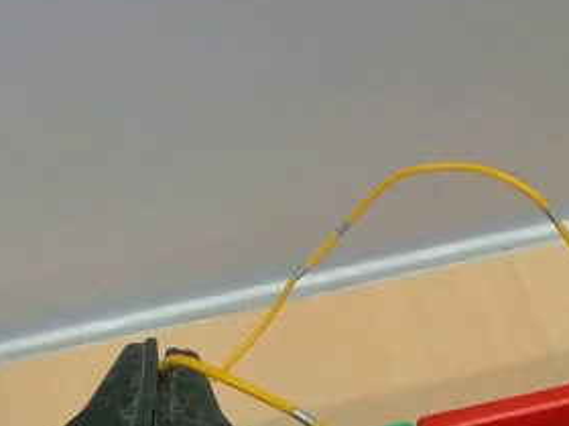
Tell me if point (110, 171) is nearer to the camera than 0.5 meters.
Yep
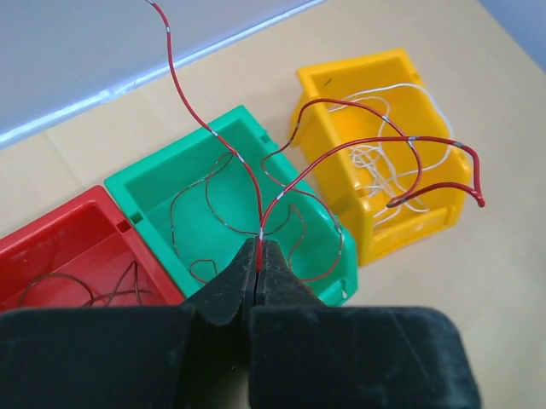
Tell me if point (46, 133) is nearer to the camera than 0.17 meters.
Nope
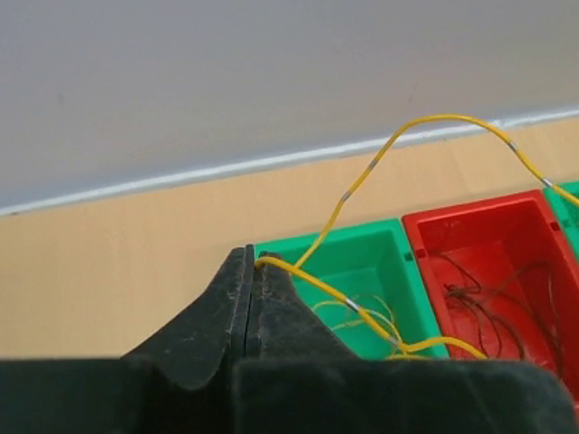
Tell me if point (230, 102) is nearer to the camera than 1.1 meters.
Yep
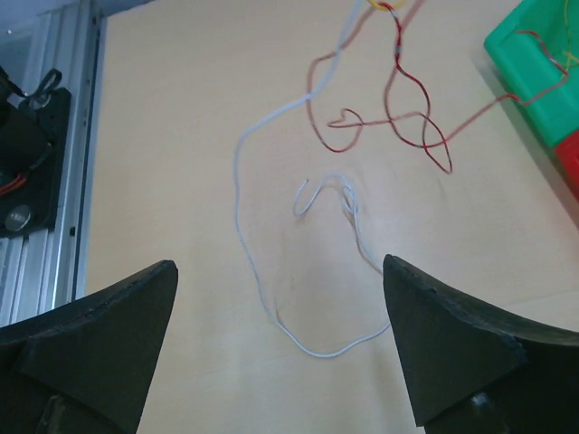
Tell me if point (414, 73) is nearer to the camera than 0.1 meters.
Nope
